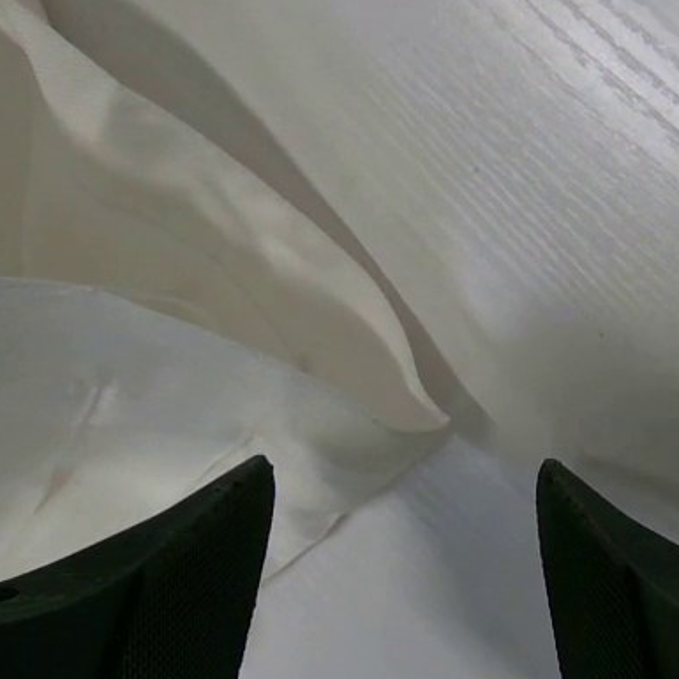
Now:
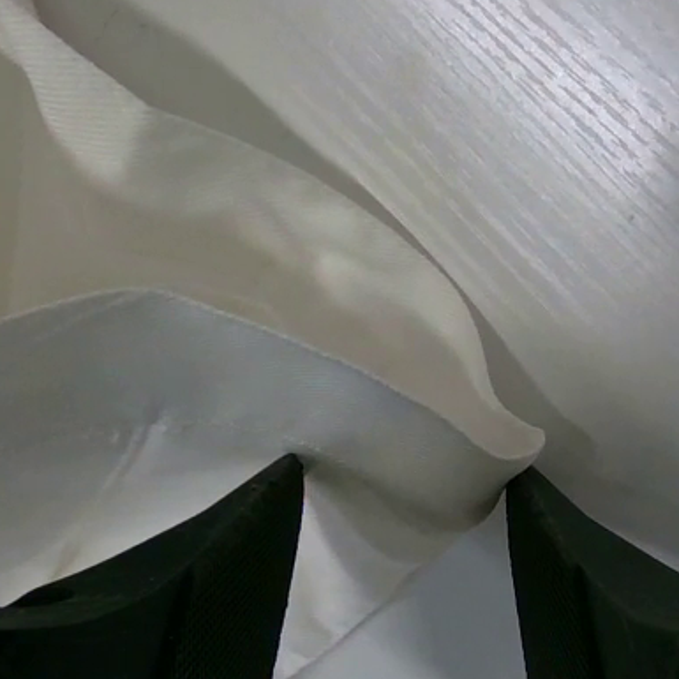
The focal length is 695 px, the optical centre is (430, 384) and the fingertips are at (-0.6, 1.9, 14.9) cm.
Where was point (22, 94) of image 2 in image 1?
[26, 71]
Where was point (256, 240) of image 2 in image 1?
[211, 216]
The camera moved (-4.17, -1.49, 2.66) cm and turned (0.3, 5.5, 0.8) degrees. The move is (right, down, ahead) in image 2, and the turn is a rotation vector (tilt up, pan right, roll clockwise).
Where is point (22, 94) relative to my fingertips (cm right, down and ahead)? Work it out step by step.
In image 1: (26, 71)
Lens distortion: small
Corrected for the turn = (26, 71) rotated by (-0.3, -5.5, -0.8) degrees = (-72, 62)
Disparity in x = -72 − 22 = -94 px
Pixels from centre = -72 − 430 = -502 px
Depth = (focal length × move right − pixels from centre × move ahead) / disparity = (695 × (-4.17) − (-502) × 2.66) / (-94) = (-2898.15 − (-1335.32)) / (-94) = -1562.83 / (-94) = 16.6 cm
Right of the camera ≈ -9.9 cm
Down from the camera ≈ -7.0 cm
Offset = (right, down, depth) − fingertips = (-9.9, -7.0, 16.6) − (-0.6, 1.9, 14.9) = (-9.3, -8.9, 1.7) cm
Is that point where the fingertips would close? no
